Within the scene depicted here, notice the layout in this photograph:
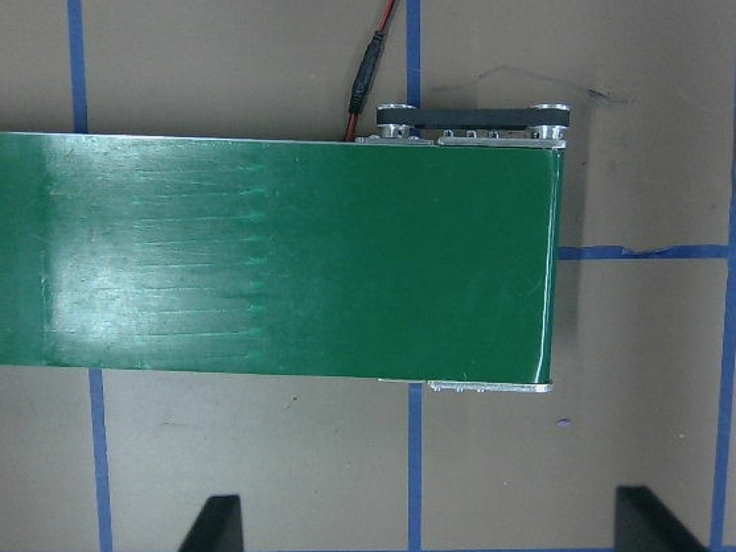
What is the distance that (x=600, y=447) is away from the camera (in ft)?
1.555

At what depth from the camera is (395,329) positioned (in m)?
0.399

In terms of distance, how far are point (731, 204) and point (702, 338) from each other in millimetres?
104

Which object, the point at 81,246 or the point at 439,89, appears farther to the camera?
the point at 439,89

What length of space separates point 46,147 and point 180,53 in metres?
0.117

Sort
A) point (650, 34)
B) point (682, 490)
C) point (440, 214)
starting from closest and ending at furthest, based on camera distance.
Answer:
point (440, 214)
point (650, 34)
point (682, 490)

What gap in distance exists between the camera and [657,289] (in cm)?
45.7

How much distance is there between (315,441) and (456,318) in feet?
0.536

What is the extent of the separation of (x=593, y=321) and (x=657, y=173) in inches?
4.70

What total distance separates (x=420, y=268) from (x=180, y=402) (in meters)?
0.222

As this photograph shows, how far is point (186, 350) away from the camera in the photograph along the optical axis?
0.406 metres

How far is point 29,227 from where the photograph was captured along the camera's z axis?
398 millimetres

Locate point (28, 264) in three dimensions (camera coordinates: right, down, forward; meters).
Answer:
(-0.220, -0.007, 0.401)

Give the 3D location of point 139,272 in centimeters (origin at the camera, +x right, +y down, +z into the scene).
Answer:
(-14.8, -0.2, 40.1)

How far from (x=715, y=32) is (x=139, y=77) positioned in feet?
1.374

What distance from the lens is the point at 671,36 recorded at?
434 mm

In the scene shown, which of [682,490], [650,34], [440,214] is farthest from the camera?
[682,490]

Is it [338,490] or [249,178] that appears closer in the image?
[249,178]

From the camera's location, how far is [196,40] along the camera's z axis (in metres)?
0.443

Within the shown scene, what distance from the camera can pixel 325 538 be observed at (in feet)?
1.602

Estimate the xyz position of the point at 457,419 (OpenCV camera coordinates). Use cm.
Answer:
(7.0, 11.1, 47.4)

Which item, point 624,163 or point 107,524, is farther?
point 107,524

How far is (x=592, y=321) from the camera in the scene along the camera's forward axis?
462mm
